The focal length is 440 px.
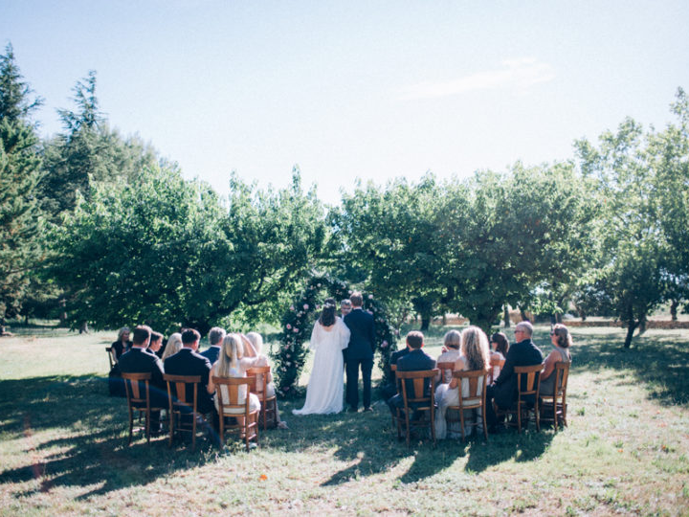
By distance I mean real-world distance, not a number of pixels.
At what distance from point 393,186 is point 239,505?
12.9m

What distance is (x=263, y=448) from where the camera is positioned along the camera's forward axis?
7128mm

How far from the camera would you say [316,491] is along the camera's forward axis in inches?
213

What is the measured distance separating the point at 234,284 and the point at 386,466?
852cm

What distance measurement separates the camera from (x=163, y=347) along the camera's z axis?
13428 millimetres

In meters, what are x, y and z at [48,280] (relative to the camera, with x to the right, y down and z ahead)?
(-10.18, 0.77, 15.07)

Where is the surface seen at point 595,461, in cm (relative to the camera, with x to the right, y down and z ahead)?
(345, 279, 612)

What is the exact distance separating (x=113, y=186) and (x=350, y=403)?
1282 cm

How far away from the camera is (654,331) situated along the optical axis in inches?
1346

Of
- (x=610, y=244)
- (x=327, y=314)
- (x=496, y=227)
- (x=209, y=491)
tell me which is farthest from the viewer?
(x=610, y=244)

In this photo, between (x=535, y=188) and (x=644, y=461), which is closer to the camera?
(x=644, y=461)

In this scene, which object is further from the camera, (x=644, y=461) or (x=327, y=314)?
(x=327, y=314)

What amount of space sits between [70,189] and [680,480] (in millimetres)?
38054

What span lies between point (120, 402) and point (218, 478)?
689 cm

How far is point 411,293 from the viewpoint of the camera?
1585cm

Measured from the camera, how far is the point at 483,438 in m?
7.46

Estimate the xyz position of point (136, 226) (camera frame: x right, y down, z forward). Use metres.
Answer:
(-6.52, -1.00, 13.77)

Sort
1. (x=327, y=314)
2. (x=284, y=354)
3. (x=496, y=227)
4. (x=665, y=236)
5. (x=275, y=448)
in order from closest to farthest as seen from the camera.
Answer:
(x=275, y=448), (x=327, y=314), (x=284, y=354), (x=496, y=227), (x=665, y=236)

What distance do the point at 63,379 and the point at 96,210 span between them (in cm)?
618

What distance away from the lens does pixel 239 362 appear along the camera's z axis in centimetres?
744

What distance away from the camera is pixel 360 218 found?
49.4 ft

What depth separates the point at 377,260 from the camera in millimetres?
14907

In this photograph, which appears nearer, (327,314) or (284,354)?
(327,314)
